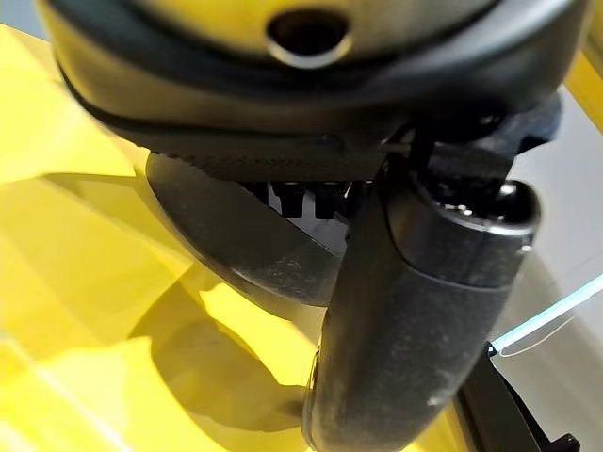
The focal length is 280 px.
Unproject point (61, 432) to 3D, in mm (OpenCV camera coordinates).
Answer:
(-59, 45, 64)

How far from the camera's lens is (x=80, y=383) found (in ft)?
0.240

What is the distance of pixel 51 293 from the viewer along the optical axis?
0.272 feet

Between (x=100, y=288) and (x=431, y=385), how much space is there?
0.100 metres

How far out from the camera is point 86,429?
0.068 meters

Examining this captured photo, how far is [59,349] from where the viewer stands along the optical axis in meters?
0.075

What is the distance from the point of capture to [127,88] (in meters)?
0.046

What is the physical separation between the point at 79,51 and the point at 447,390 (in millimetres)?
90

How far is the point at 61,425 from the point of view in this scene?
2.58 inches

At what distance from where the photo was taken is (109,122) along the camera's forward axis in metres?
0.056

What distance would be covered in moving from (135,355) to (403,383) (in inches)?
3.04

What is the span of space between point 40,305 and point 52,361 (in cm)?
1.7

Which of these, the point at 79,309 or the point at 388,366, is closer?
the point at 388,366

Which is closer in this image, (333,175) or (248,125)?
(248,125)

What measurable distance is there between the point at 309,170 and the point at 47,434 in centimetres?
8.6

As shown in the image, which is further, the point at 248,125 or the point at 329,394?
the point at 329,394

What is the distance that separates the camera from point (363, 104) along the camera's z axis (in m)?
0.046

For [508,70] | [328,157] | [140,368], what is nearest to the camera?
[508,70]

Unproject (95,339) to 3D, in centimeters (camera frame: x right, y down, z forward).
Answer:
(-6.4, 2.9, 8.2)

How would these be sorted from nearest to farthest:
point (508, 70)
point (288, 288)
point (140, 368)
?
point (508, 70), point (140, 368), point (288, 288)

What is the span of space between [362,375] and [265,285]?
0.220 ft

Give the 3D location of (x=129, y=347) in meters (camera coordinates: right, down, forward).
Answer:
(-0.056, 0.033, 0.086)

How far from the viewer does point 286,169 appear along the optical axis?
0.075m
